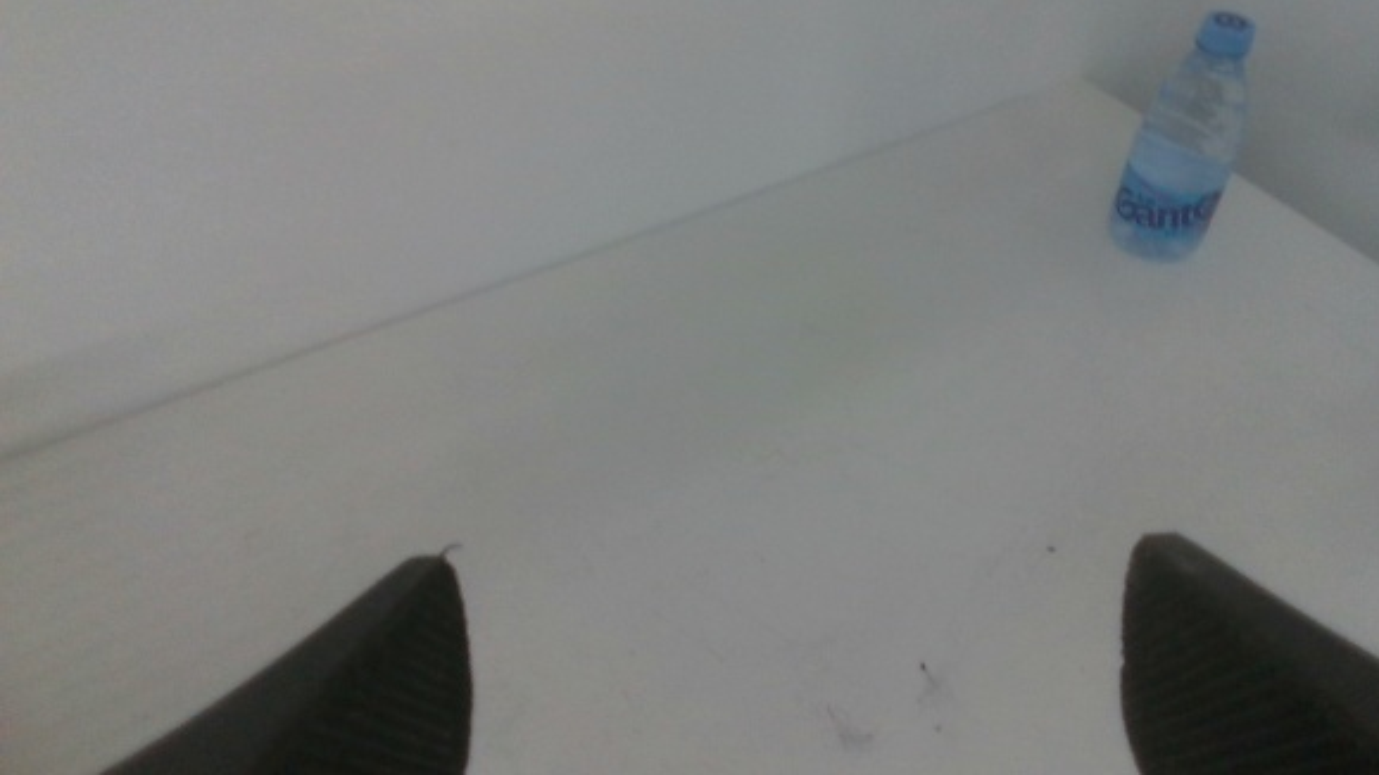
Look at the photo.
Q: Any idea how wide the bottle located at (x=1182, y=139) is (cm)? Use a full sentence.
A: The width of the bottle located at (x=1182, y=139) is 6.2 cm.
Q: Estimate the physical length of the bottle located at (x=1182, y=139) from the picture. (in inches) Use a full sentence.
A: Lengthwise, the bottle located at (x=1182, y=139) comes in at around 6.5 in.
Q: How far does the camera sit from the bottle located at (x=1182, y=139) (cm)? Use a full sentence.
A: In camera coordinates, the bottle located at (x=1182, y=139) has a depth of 67.7 cm.
